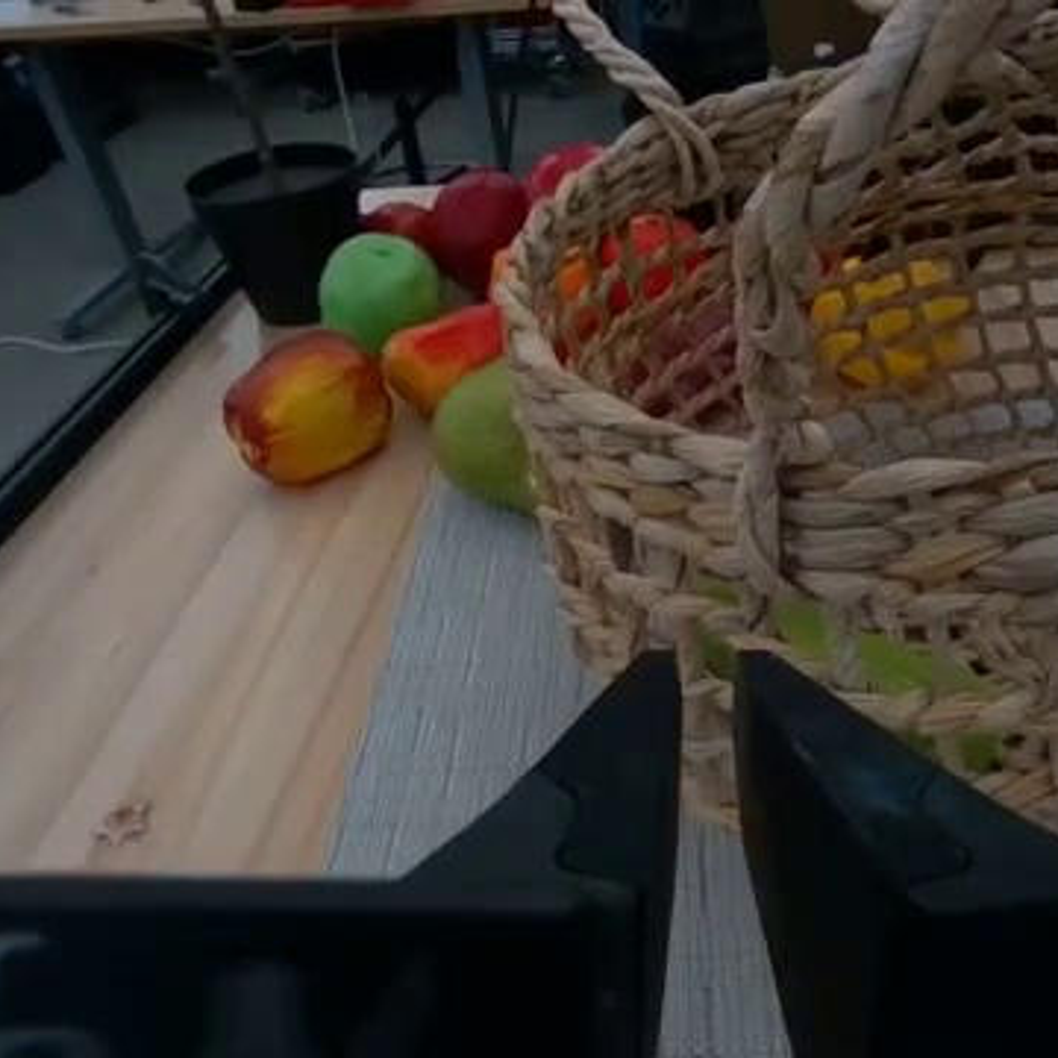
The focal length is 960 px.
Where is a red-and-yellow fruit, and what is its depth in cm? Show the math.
Position in the image: (310, 401)
Edges: (240, 442), (379, 372)
Apparent size = √((379 − 240)² + (442 − 372)²) = 156 px
Real size ≈ 8.4 cm
Depth = focal length × real size ÷ apparent size = 960 × 8.4 ÷ 156 = 51.7 cm
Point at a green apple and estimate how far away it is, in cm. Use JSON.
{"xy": [380, 283], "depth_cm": 60.1}
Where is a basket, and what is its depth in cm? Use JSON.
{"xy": [1015, 430], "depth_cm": 43.8}
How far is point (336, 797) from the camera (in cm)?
36.6
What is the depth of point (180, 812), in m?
0.36
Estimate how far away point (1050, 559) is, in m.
0.17
